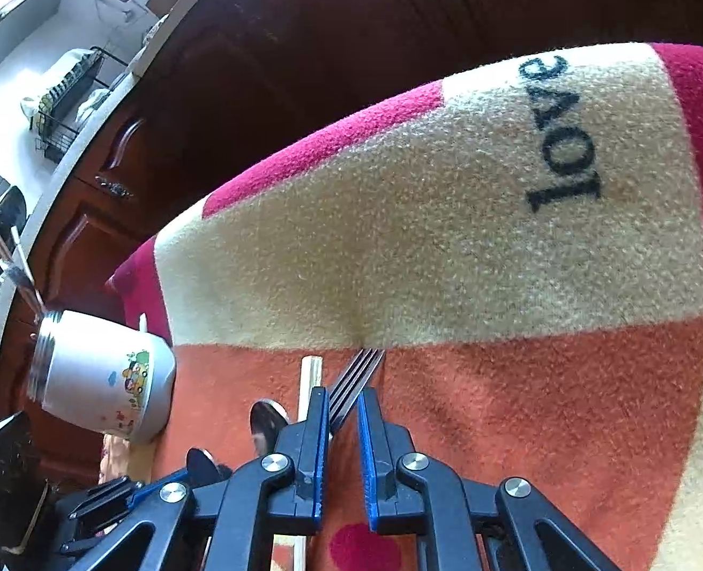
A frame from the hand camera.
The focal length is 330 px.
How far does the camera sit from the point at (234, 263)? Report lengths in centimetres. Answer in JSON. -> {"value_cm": 18.2}
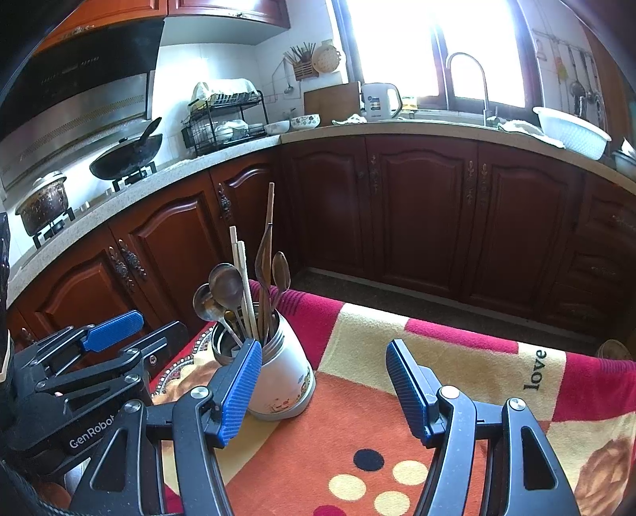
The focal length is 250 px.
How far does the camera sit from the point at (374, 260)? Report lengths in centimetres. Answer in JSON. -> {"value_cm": 111.2}
